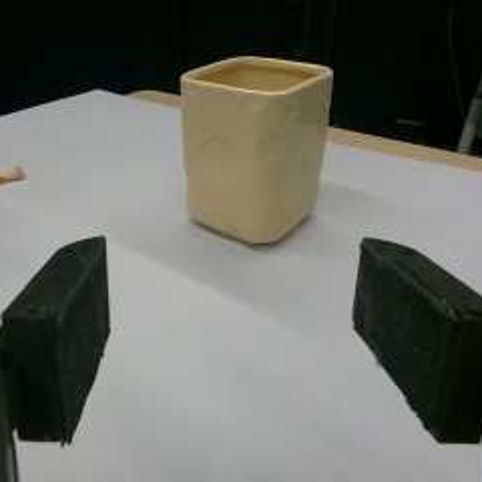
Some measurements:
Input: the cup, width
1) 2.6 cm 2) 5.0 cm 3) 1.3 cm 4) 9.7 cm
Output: 4
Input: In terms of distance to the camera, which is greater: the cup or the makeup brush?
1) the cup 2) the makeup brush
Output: 2
